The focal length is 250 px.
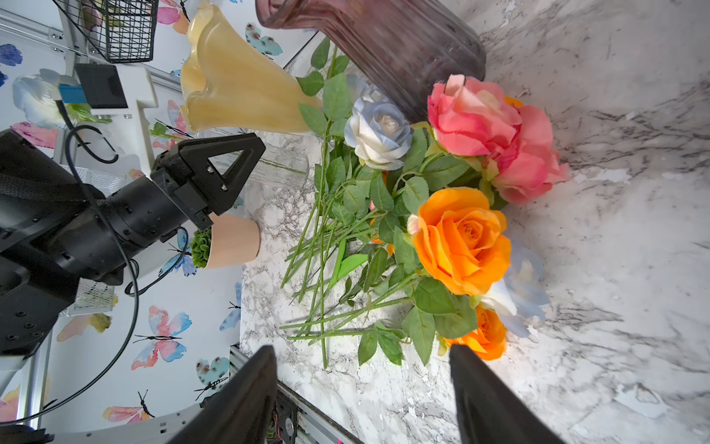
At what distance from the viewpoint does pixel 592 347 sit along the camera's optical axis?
0.197 metres

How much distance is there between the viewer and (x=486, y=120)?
0.610ft

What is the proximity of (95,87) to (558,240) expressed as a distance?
39.7 cm

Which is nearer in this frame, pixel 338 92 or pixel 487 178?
pixel 487 178

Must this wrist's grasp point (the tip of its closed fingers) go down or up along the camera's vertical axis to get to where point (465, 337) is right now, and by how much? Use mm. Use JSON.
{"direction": "down", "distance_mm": 45}

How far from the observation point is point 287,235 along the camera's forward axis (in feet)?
1.865

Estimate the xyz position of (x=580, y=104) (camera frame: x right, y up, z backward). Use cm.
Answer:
(19.2, 9.3, -21.3)

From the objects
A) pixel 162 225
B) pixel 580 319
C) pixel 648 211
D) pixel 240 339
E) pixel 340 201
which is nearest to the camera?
pixel 648 211

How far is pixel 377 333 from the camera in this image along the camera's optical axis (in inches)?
13.41

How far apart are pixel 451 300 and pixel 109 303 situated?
25.31 inches

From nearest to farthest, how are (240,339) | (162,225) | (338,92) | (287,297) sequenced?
(162,225)
(338,92)
(287,297)
(240,339)

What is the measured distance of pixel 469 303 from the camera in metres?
0.212

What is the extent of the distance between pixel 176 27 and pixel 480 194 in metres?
0.736

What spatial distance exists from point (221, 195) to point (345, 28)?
178 millimetres

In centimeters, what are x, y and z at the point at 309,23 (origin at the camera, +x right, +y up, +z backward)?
(-3.4, 13.0, -17.6)

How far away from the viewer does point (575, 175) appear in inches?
8.35

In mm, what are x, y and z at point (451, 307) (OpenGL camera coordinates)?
(85, -73, -223)

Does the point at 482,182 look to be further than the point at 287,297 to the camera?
No

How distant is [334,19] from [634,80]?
23.3 centimetres

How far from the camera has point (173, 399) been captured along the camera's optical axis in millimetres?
673

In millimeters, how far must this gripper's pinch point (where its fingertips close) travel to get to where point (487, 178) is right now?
187

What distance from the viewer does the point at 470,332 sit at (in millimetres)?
200

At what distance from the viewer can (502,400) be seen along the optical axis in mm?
68

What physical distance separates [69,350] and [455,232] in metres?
0.872

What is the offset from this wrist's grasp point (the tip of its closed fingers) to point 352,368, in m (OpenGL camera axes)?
(-0.008, -0.167, -0.296)

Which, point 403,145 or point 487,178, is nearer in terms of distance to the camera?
point 487,178

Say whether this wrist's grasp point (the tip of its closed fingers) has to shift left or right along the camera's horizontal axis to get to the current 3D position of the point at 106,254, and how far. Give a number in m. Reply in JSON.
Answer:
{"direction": "left", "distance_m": 0.222}
